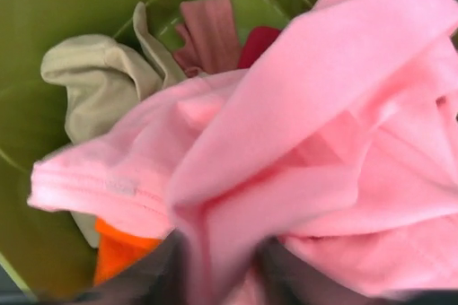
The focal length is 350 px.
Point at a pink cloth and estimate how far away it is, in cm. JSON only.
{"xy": [345, 160], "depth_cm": 13.0}
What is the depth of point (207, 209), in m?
0.13
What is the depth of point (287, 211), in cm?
12.2
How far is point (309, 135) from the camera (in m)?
0.13
